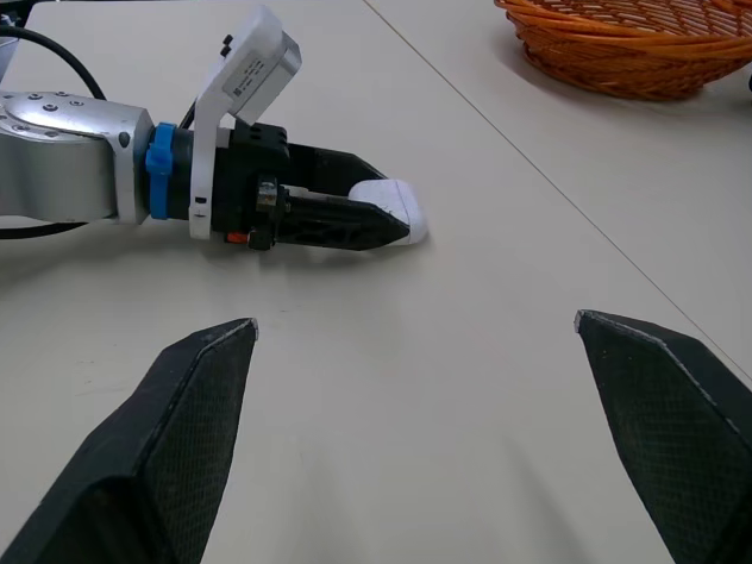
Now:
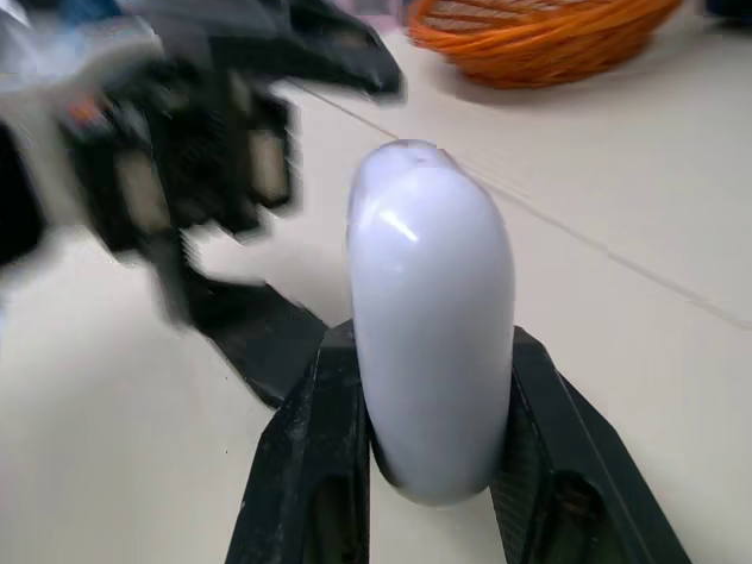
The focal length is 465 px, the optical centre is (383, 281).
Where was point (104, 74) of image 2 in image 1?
out of view
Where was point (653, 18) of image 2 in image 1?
[713, 68]
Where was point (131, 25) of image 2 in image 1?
out of view
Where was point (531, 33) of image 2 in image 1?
[609, 33]
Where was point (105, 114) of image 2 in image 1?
out of view
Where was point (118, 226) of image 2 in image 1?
moved
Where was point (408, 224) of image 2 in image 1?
moved
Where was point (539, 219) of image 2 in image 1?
[557, 196]
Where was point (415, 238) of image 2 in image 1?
moved
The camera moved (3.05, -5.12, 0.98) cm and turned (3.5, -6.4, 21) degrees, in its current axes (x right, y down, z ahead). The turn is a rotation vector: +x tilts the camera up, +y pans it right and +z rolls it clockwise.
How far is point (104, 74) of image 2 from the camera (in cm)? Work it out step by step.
Match in image 1: out of view, so can't triangulate
Depth: about 12.4 cm
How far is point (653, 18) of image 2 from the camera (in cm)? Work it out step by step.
Match in image 1: (713, 68)
Lens distortion: small
Without the rotation = (713, 68) rotated by (-3.5, 6.4, -21) degrees = (682, -31)
Parallax in y = -31 - 18 = -49 px
Pixels from centre = -31 - 281 = -312 px
Depth = (focal length * move down - pixels from centre * move ahead) / parallax = (465 * (-5.12) - (-312) * 0.98) / (-49) = (-2380.8 - (-305.76)) / (-49) = -2075.04 / (-49) = 42.3 cm
